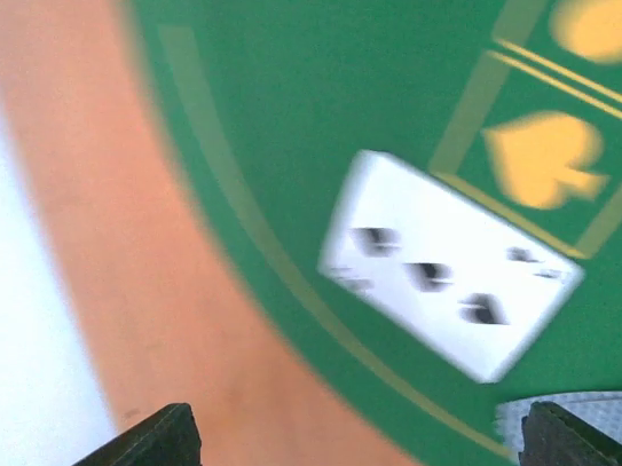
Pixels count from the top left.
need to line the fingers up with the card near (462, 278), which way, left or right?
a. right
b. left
a.
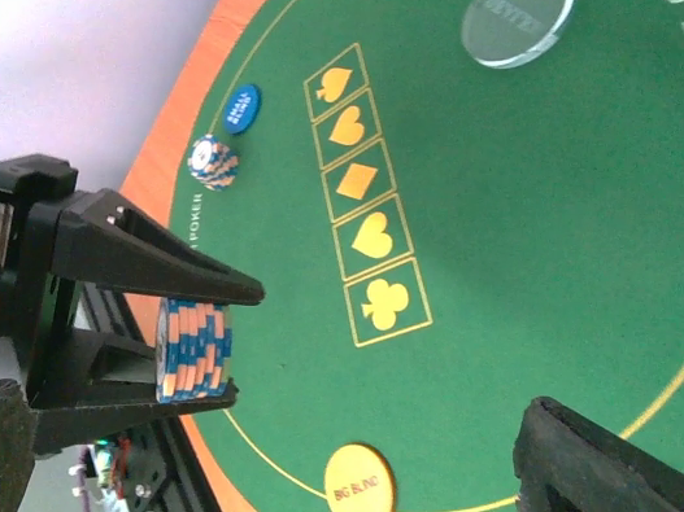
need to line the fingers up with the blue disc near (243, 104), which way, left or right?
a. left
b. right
a.
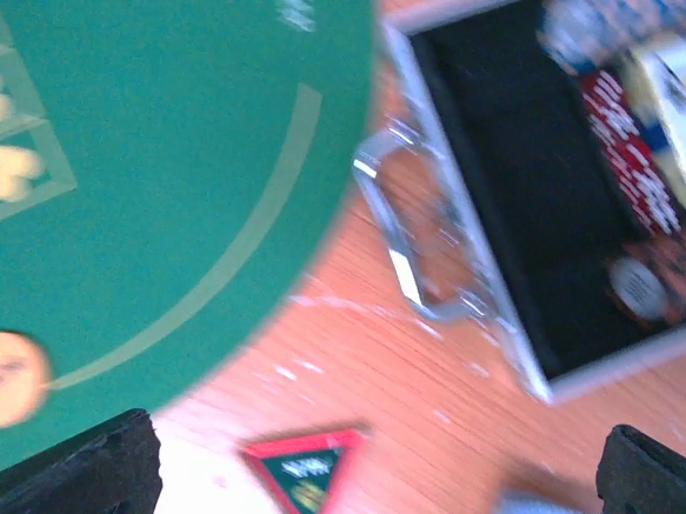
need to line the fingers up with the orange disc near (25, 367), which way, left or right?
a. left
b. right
a.
